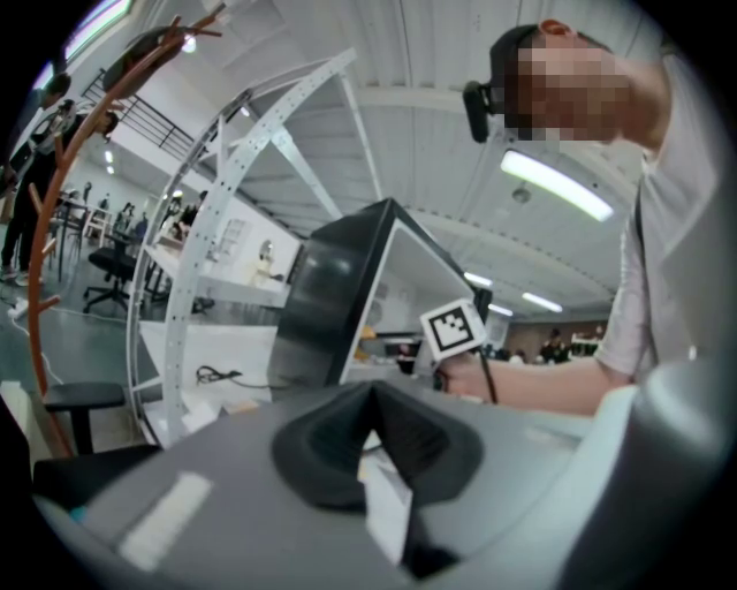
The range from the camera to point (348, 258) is 25.9 centimetres.
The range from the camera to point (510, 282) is 363.3 centimetres.
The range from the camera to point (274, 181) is 55.9 centimetres.
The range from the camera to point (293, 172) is 44.4 centimetres.
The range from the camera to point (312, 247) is 41.8 centimetres.
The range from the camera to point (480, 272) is 371.9 centimetres.
